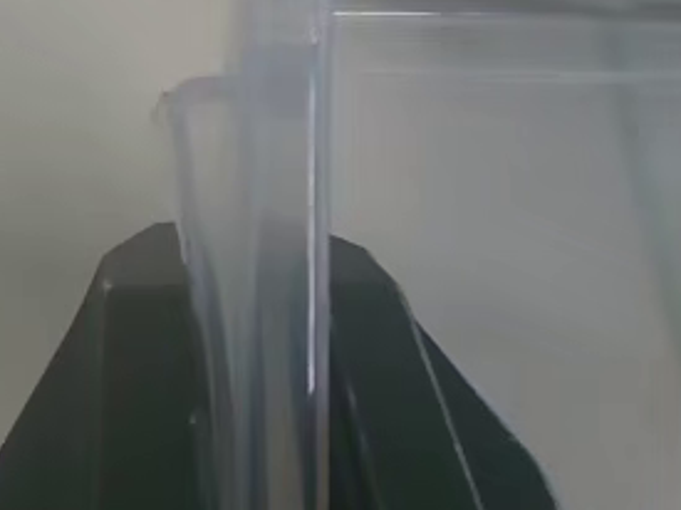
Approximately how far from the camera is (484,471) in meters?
0.069

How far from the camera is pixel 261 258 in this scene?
0.251 ft

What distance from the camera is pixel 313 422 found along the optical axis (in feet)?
0.235

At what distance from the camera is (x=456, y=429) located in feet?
0.238

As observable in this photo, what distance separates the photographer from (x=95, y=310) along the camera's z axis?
2.88 inches

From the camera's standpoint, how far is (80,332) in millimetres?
72

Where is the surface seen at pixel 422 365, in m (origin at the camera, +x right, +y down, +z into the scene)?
(0.006, 0.008, 0.074)

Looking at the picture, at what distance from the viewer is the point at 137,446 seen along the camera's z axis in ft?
0.209

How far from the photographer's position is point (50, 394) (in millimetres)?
68

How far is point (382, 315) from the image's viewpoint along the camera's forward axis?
0.076 metres
